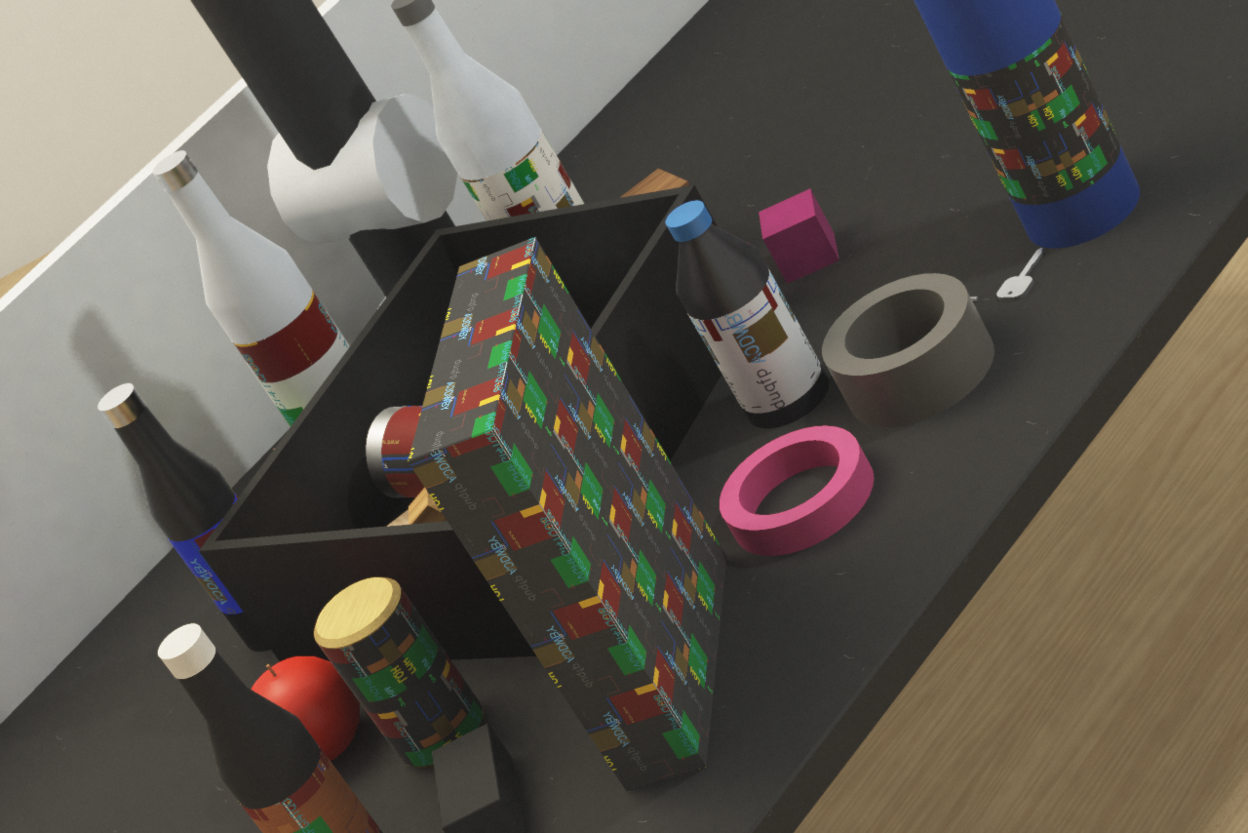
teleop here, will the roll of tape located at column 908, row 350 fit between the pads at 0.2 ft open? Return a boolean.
false
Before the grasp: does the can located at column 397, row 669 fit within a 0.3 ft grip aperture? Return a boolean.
true
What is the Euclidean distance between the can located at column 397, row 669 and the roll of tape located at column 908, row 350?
around 1.4 ft
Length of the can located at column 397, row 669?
around 0.4 ft
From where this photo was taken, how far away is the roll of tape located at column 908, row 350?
around 6.0 ft
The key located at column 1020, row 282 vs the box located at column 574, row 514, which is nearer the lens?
the box
